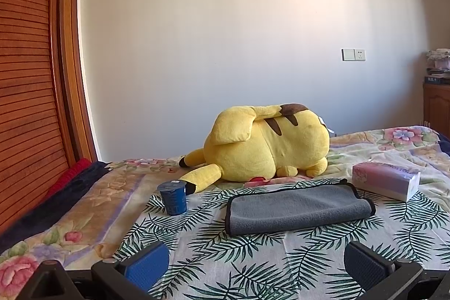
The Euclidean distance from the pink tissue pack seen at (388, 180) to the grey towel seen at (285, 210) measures 24.8 centimeters.
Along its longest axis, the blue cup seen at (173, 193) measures 7.8 centimeters.
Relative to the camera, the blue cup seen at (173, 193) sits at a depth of 57.7 centimeters.
